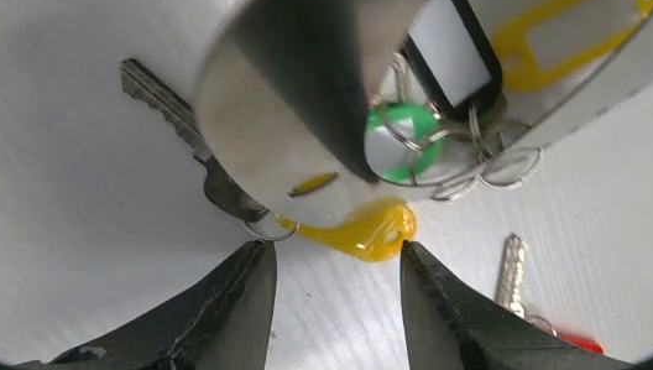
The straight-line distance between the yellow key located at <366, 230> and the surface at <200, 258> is 45 mm.
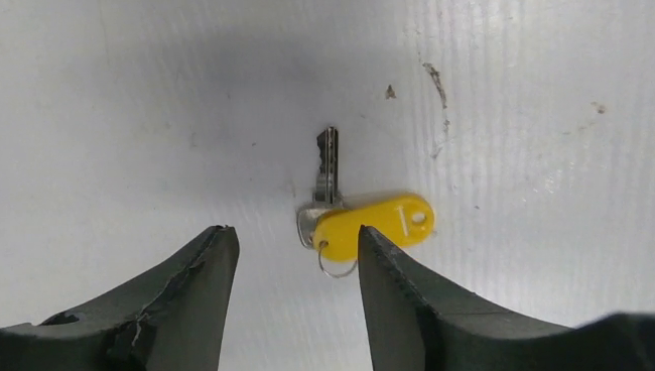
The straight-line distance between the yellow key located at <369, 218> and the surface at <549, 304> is 82 mm.
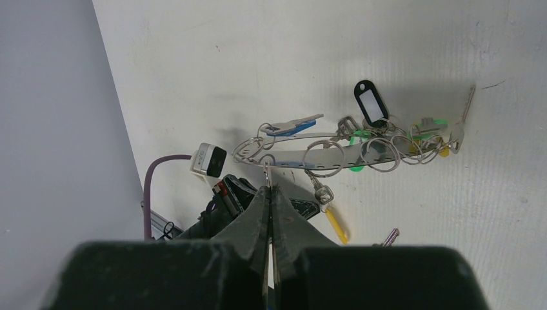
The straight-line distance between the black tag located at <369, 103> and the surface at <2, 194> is 847 mm.
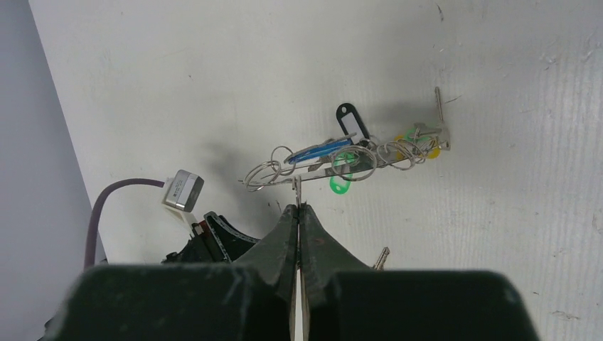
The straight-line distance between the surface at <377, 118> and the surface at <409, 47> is 67 mm.
